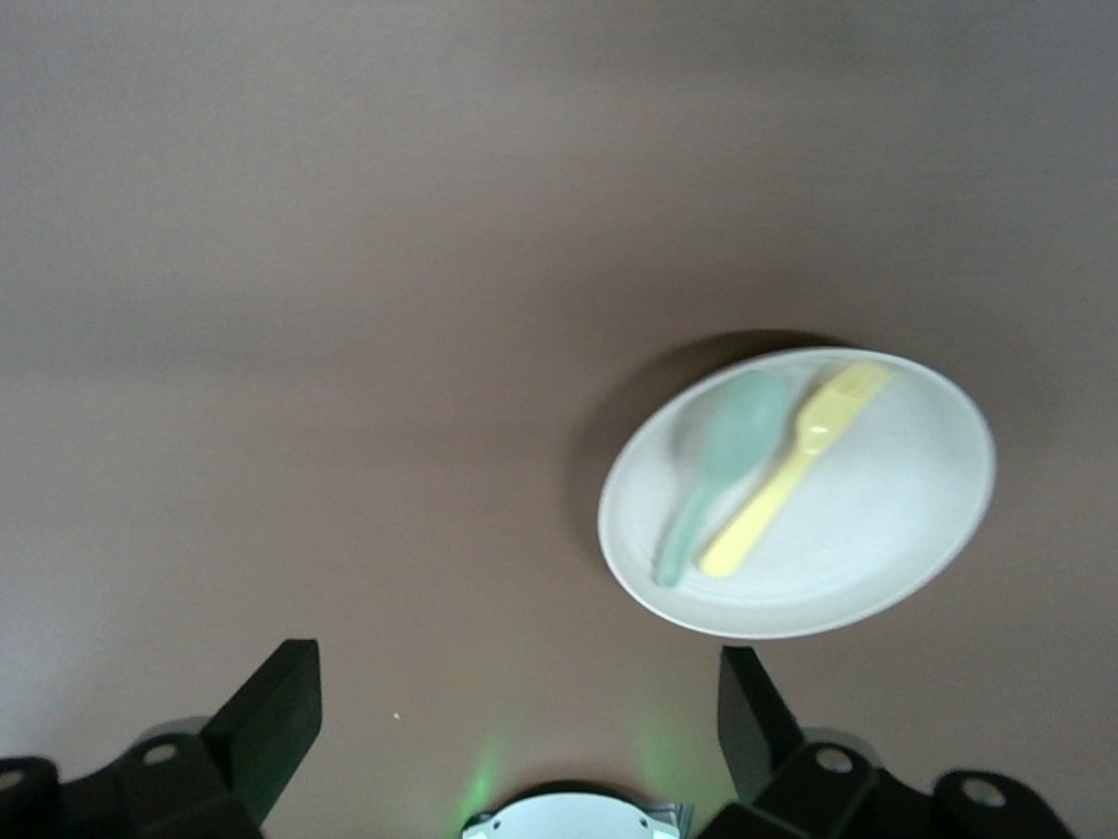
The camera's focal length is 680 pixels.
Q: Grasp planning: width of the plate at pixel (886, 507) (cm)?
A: 20.1 centimeters.
